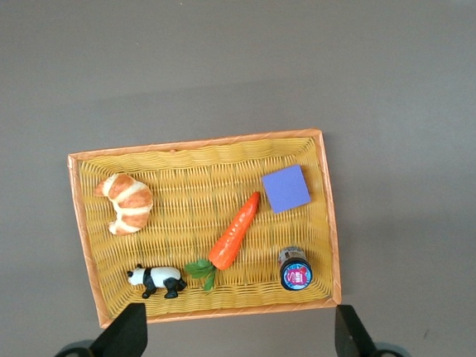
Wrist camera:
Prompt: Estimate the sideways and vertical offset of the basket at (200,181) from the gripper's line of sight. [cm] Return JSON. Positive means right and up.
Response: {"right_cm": -9.4, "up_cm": 6.3}

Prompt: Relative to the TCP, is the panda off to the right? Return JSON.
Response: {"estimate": false}

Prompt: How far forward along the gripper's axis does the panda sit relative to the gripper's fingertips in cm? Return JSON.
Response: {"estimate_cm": 36.5}

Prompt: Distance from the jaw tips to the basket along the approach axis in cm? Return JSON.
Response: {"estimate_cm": 39.3}

